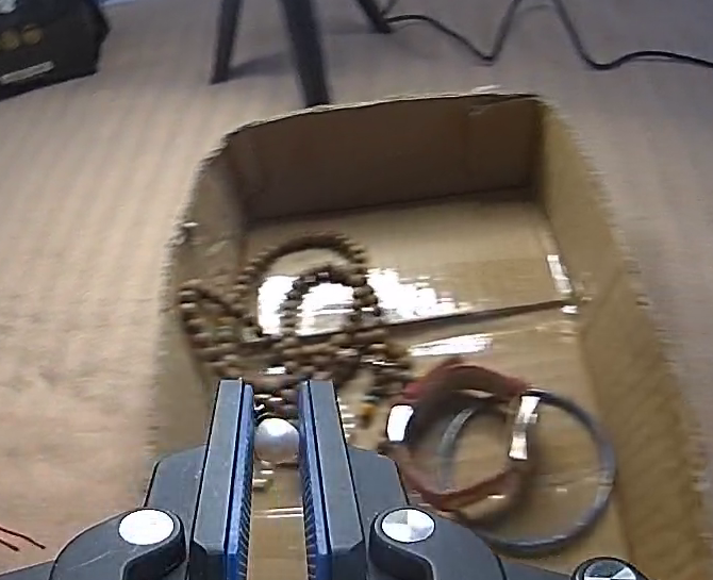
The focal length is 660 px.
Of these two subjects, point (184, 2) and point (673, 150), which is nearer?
point (673, 150)

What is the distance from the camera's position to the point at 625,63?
40.1 centimetres

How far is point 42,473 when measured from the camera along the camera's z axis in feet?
0.906

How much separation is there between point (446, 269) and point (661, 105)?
0.647 feet

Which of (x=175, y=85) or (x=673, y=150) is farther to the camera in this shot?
(x=175, y=85)

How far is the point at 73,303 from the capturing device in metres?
0.337

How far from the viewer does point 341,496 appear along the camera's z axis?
0.291 feet

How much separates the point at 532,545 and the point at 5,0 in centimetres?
50.1

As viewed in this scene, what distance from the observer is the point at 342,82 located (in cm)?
42.5

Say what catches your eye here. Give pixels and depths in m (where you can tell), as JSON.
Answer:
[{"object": "leather bracelet", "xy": [460, 437]}, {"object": "metal bangle", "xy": [564, 470]}, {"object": "box", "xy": [651, 373], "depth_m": 0.220}, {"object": "pearl", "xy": [278, 437]}]

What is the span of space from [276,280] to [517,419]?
0.139m

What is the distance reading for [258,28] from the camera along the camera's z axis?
479 millimetres

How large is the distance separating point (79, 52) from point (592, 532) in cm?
47.7

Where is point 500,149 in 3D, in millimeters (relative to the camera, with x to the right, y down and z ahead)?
(73, -69, 318)

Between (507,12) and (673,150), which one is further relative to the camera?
(507,12)

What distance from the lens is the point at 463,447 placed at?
26.1 centimetres

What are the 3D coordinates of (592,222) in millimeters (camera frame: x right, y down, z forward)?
(100, -26, 264)

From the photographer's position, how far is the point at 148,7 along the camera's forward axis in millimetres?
522
